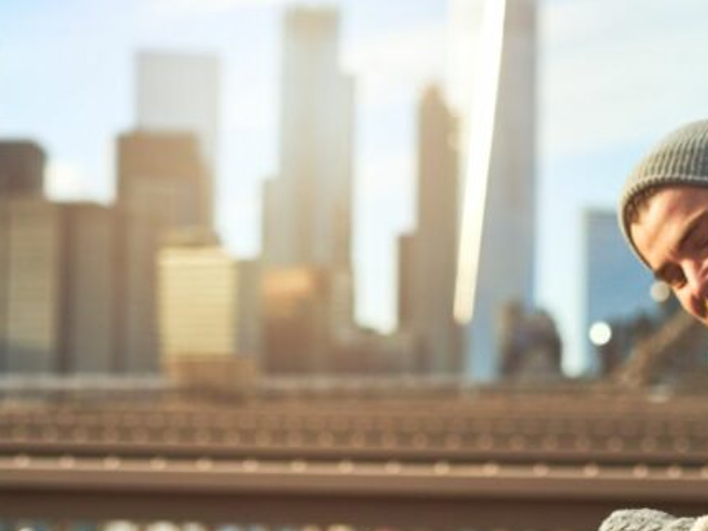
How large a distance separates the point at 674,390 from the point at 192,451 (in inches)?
2033

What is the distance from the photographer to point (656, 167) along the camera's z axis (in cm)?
347

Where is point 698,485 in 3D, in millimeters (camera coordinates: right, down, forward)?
(1360, 870, 8202)

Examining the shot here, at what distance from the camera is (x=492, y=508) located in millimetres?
8530

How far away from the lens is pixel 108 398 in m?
51.6

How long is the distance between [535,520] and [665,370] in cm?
6955

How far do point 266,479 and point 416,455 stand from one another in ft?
10.4

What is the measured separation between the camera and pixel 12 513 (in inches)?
362

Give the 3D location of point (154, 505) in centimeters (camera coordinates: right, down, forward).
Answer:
(-83, 100, 882)

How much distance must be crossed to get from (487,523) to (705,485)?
97 cm

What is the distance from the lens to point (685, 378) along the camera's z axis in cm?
7128

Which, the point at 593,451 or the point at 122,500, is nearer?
the point at 122,500

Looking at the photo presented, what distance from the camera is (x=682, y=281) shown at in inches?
139

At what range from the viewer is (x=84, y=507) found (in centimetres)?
902

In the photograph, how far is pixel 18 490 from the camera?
8991mm

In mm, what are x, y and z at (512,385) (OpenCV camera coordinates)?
(4876, 3686, 64324)

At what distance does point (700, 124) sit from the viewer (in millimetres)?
3469

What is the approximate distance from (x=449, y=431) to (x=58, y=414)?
6574mm

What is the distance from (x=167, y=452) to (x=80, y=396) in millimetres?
33619
